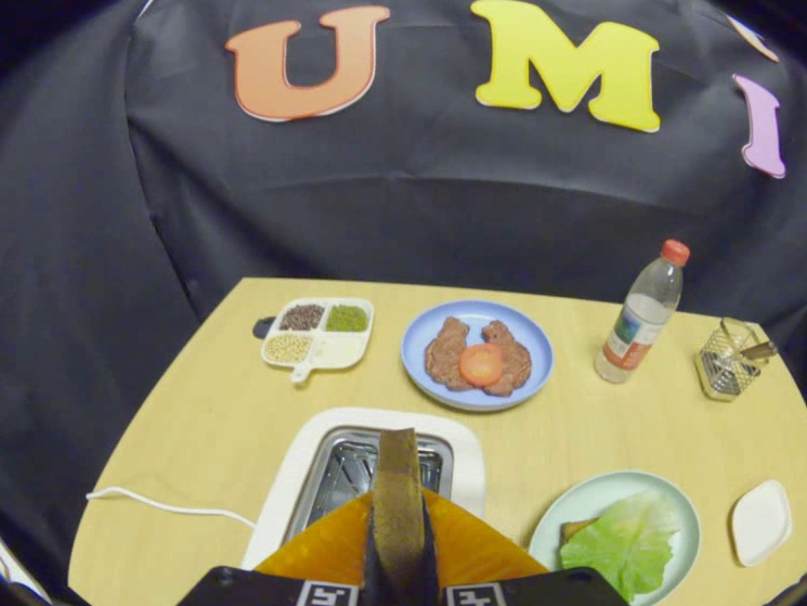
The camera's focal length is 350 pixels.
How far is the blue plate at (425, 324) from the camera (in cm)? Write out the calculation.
Physical size ≈ 20.9 cm
Edge pixels: (402, 356), (554, 356)
Apparent size = 554 - 402 = 152 px
Depth = focal length · physical size / apparent size = 350 · 20.9 / 152 = 48.1 cm
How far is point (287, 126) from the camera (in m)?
0.505
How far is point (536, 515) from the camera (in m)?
0.294
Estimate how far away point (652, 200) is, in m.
0.514
